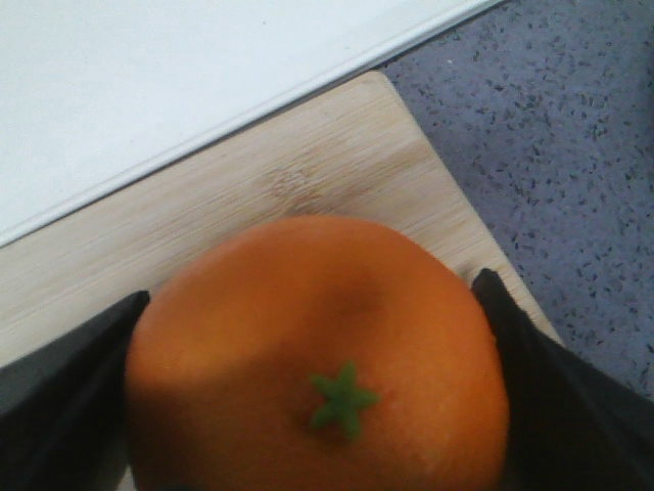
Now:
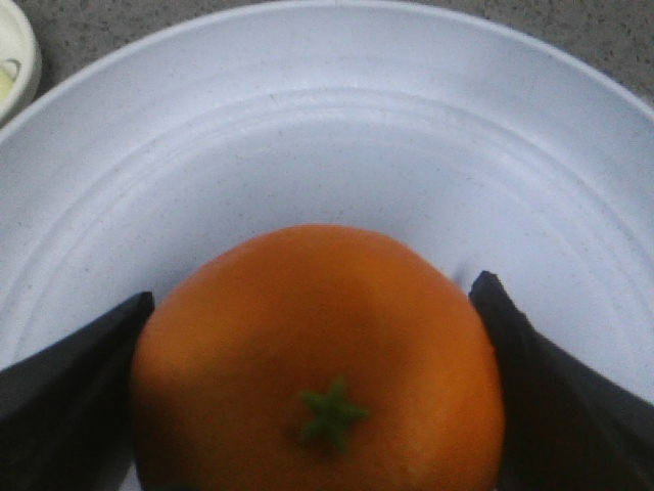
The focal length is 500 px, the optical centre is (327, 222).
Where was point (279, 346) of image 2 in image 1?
moved
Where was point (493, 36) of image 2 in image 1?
out of view
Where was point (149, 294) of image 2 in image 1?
on the gripper
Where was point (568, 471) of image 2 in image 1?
on the gripper
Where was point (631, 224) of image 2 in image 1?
out of view
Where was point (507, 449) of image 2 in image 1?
on the gripper
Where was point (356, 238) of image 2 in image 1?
moved
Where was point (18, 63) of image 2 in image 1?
out of view
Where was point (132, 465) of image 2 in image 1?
on the gripper
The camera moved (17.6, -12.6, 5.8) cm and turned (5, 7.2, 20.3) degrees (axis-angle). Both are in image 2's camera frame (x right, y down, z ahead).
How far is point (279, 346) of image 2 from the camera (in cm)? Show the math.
Match in image 1: it moved, so can't triangulate
Depth by eye ≈ 7.6 cm
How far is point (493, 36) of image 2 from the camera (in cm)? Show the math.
Match in image 1: out of view, so can't triangulate
Depth by eye ≈ 14.6 cm
